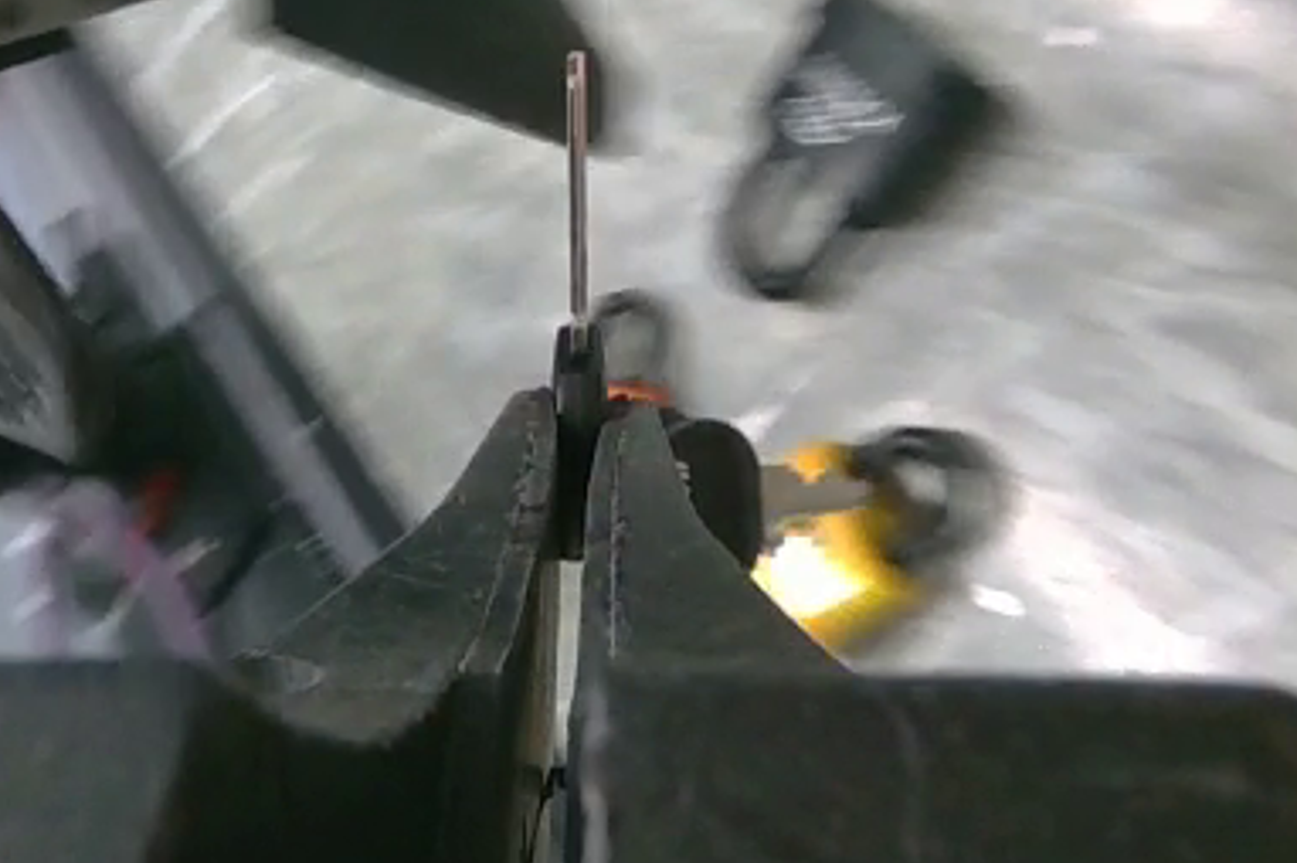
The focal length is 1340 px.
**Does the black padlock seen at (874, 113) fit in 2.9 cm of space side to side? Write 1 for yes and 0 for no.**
0

